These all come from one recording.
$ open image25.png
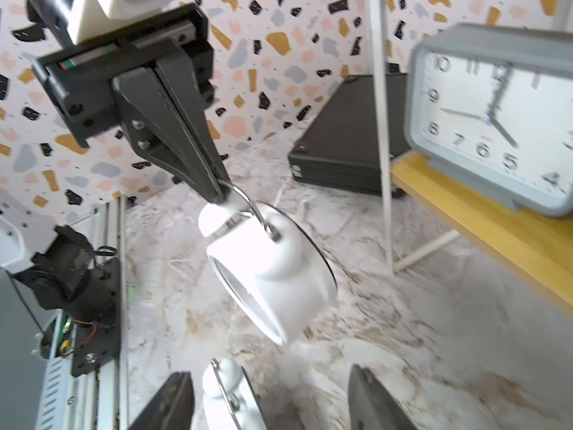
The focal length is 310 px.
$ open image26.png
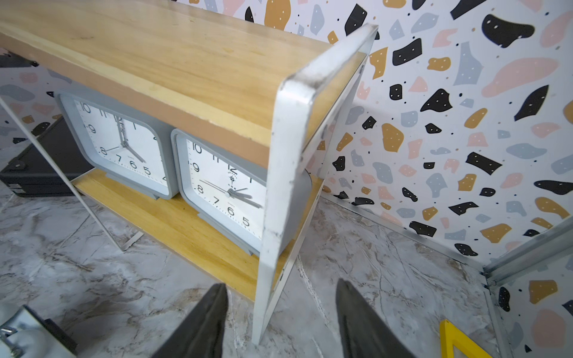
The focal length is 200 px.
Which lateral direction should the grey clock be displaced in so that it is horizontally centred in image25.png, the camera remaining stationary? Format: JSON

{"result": "left"}

